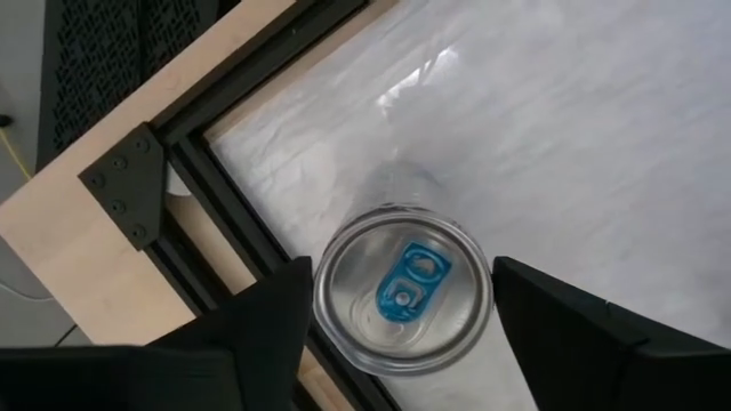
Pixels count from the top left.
How far back from the lens is the blue-tabbed can @ column 402, row 299?
0.102 meters
How far from the camera would you say the spot at column 191, row 214 is?
0.227 meters
The spot at column 707, row 24 vs the spot at column 118, row 131: is the first one farther from the camera?
no
Let me know the depth of the spot at column 589, row 223.
0.204 meters
From the camera, how far is the spot at column 232, row 119?
0.215 meters
Check whether the distance from the camera to the spot at column 515, row 248 exceeds 0.4 meters.
no
Could you estimate how far the spot at column 464, row 386 is from the camera?
0.233 meters
